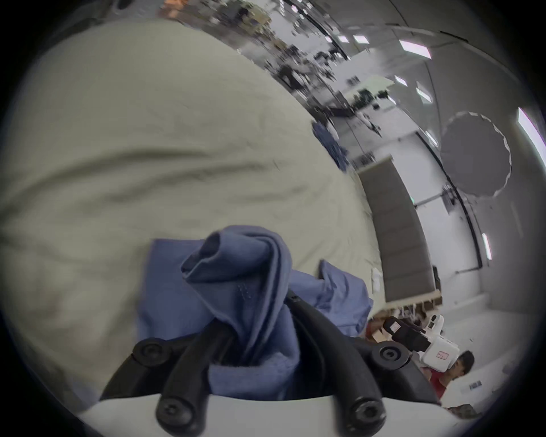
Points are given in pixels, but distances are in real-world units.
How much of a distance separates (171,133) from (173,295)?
20.4cm

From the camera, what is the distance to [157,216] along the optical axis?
0.139m

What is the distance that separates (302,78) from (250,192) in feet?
14.510

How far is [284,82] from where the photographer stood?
9.268 ft

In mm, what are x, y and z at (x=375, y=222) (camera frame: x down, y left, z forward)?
(20, -766, 1059)

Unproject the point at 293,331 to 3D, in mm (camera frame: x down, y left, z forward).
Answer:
(58, -10, 71)

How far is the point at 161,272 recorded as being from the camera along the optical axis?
4.57 inches

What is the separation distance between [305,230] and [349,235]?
0.311m

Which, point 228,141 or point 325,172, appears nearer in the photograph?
point 228,141

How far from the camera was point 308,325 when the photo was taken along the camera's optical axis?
0.065m

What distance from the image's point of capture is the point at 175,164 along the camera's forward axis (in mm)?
168

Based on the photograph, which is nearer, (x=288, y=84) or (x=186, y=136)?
(x=186, y=136)

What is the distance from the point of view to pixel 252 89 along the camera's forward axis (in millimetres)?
419

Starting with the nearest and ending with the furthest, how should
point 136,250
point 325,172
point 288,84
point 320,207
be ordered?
point 136,250
point 320,207
point 325,172
point 288,84

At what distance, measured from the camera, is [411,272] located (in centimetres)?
73.8

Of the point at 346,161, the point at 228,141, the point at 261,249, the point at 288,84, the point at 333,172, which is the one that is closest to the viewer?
the point at 261,249

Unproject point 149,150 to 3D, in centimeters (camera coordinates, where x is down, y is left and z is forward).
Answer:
(-8.2, 14.8, 14.4)

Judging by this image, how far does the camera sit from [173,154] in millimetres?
168

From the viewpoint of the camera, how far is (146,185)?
5.35 inches

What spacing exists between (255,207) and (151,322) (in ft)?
0.666

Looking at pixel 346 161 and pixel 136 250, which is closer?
pixel 136 250

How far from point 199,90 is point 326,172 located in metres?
0.503

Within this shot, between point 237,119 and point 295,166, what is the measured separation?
187 millimetres
